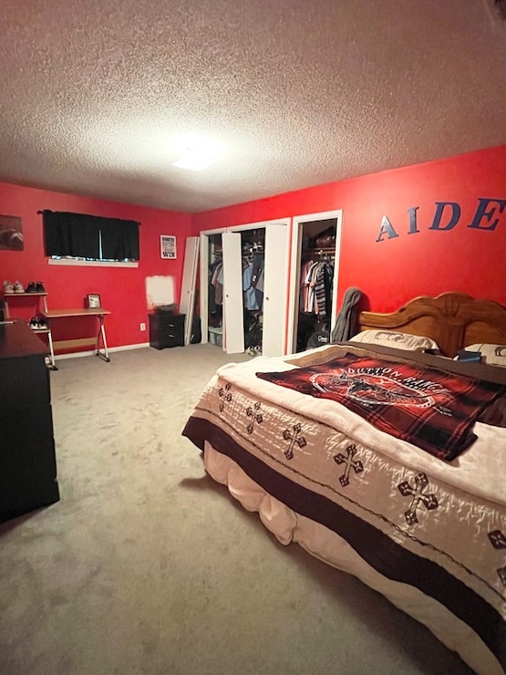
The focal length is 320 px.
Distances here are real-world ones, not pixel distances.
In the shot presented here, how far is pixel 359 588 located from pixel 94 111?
298cm

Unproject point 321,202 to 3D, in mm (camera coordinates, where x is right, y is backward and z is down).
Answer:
(803, -3718, -1607)

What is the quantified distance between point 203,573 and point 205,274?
15.3 ft

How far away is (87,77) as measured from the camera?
5.32ft

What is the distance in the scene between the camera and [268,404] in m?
1.75

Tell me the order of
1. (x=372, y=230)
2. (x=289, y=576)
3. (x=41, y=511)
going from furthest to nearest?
(x=372, y=230) > (x=41, y=511) > (x=289, y=576)

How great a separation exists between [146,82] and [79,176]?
2253mm

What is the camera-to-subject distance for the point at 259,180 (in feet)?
11.5

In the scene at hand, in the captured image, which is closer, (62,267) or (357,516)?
(357,516)

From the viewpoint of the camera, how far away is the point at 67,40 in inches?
53.1

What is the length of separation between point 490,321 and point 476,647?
2.25 metres

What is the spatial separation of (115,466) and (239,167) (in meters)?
2.80

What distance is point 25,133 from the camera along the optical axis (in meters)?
2.32

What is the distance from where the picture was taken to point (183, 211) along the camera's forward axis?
534 cm

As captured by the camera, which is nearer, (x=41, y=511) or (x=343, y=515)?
(x=343, y=515)

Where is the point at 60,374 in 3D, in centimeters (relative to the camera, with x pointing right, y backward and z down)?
(-236, -387, 44)

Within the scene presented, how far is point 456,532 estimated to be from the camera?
110cm

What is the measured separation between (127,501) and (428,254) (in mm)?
3101

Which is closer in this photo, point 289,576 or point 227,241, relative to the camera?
point 289,576

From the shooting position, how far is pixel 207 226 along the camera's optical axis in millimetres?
5297

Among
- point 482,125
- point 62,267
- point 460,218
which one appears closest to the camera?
point 482,125

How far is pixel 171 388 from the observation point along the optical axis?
3.56m

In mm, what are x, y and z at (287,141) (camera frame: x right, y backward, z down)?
(269, -2446, -1541)
